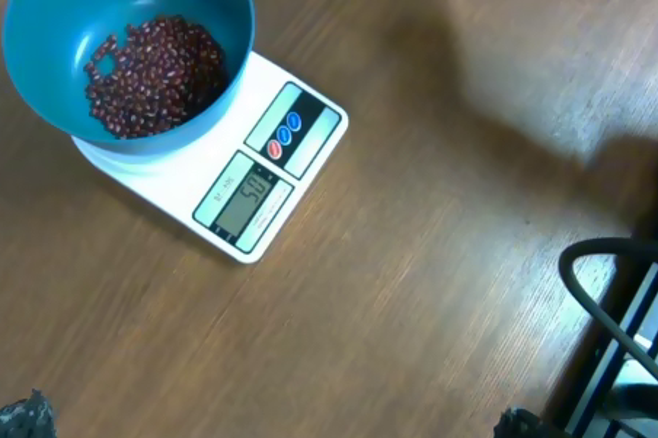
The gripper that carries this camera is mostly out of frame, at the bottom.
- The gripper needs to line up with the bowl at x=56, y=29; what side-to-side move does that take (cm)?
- left: 16.8 centimeters
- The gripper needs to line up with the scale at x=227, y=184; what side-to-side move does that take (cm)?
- left: 4.3 centimeters
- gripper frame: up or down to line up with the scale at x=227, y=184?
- down
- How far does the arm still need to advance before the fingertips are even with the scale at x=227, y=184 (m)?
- ~0.297 meters
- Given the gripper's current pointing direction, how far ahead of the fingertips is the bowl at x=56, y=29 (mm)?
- ~319 millimeters
